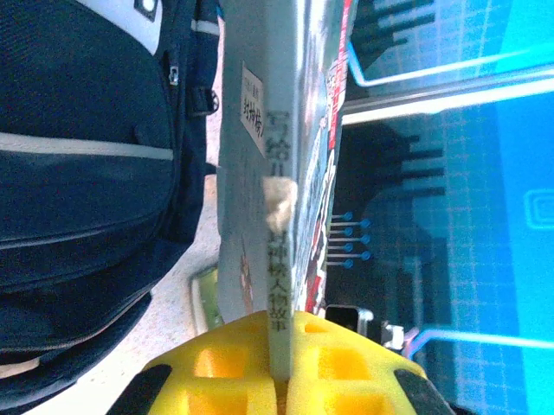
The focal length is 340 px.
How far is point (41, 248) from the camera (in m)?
0.19
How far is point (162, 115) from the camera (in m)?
0.30
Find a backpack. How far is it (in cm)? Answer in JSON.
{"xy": [108, 98], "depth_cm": 24.1}
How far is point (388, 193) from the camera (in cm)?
76.0
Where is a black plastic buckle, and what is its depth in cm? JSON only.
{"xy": [202, 101], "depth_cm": 35.4}
